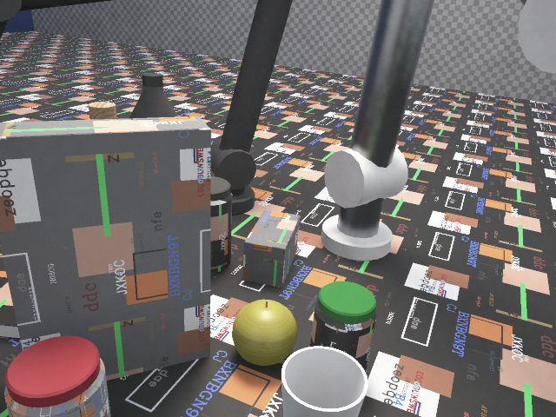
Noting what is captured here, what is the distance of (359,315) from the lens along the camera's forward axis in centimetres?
52.1

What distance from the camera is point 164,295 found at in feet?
1.78

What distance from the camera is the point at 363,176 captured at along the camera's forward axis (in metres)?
0.77

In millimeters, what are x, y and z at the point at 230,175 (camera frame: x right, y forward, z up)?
(-97, 954, 69)

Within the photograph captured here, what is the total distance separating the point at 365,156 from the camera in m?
0.79

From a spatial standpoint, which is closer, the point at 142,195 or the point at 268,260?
the point at 142,195

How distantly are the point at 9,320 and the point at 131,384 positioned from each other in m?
0.20

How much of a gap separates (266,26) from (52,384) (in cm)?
70.4

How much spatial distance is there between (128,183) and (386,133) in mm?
454

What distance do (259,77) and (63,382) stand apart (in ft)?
2.17

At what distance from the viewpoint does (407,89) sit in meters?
0.74

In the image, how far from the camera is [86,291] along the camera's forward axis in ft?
1.65

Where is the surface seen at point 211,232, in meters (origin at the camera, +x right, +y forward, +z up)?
(-0.106, 0.742, -0.038)

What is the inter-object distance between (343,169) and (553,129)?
154.9 centimetres

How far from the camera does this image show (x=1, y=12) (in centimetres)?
74.2

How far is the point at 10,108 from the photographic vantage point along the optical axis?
165.1 centimetres

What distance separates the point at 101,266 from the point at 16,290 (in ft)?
0.27

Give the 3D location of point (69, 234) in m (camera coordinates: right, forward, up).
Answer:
(-0.208, 0.470, -0.026)

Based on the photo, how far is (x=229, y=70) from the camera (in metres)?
2.72
